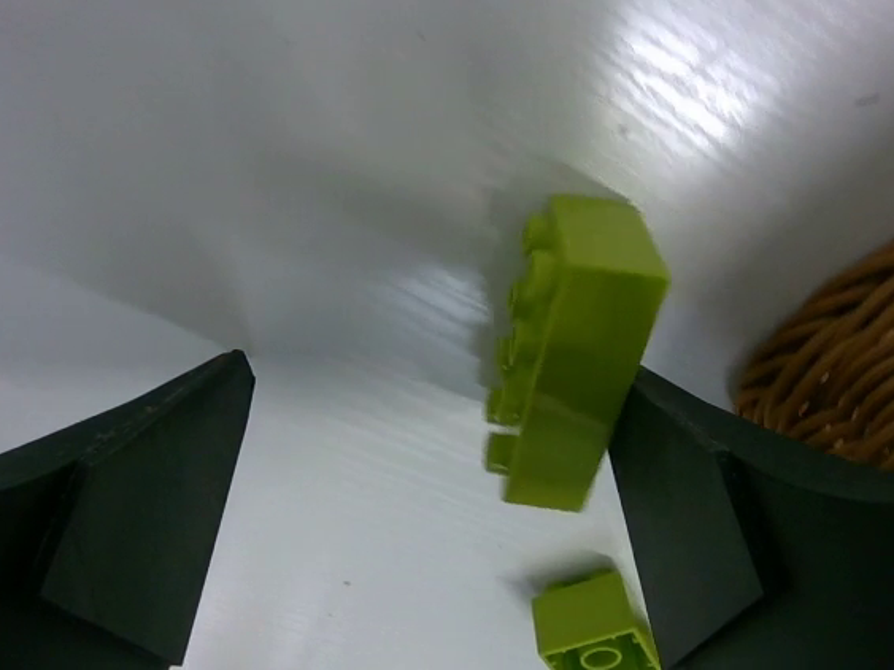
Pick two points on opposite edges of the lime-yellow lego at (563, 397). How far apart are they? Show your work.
Actual size ≈ 7.1 cm
Endpoints: (539, 507), (609, 199)
Apparent size = √((609 − 539)² + (507 − 199)²) = 316 px
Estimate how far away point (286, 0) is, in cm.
11.2
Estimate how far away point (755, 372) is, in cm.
15.3
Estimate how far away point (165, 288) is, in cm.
14.3
